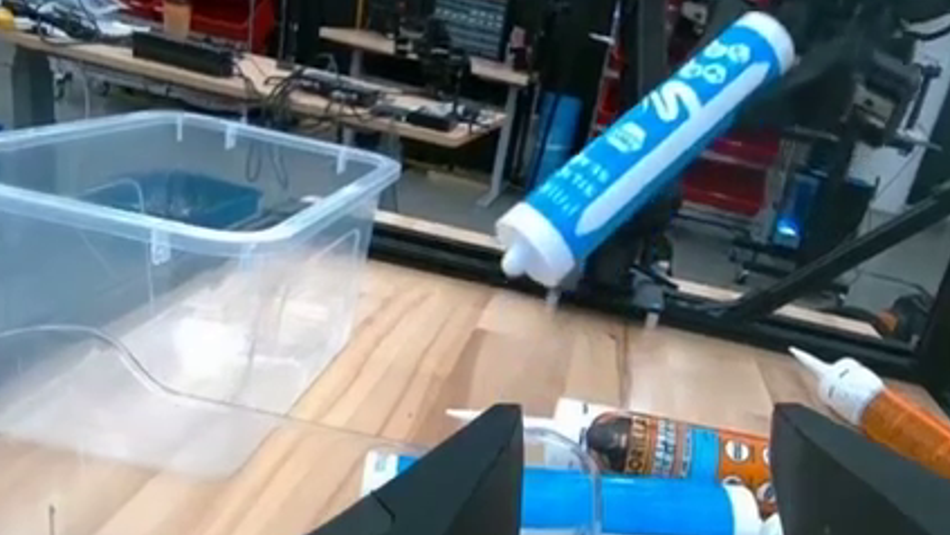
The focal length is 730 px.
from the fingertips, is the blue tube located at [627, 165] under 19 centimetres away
No
